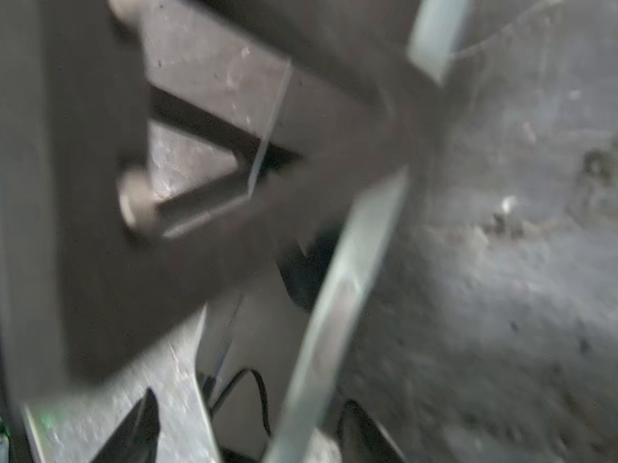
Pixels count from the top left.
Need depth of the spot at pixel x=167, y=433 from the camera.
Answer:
15.4 centimeters
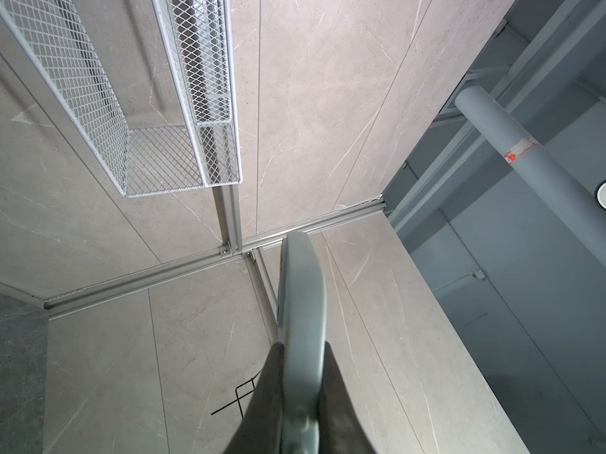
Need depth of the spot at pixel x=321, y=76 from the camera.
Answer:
38.6 centimeters
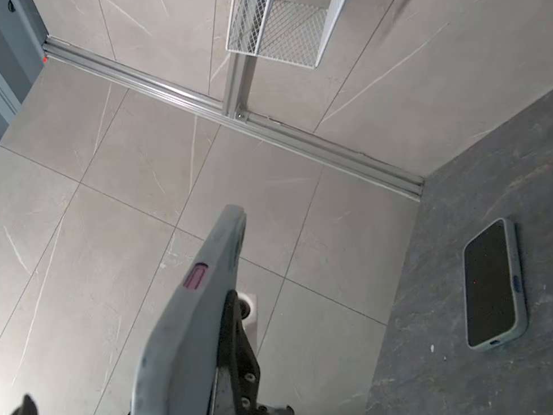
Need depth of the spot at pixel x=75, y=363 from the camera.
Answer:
69.4 centimeters
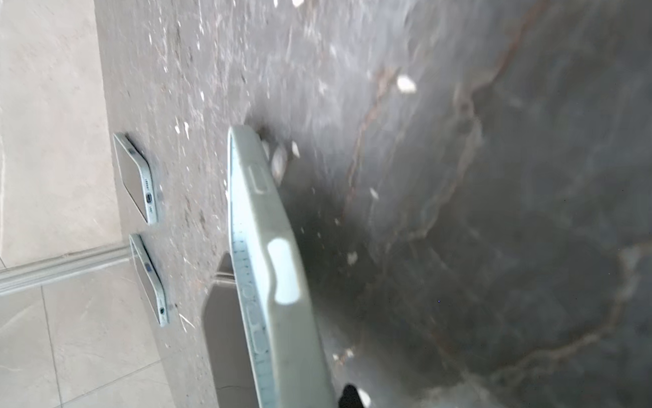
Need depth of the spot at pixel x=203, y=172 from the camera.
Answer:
23.6 centimeters
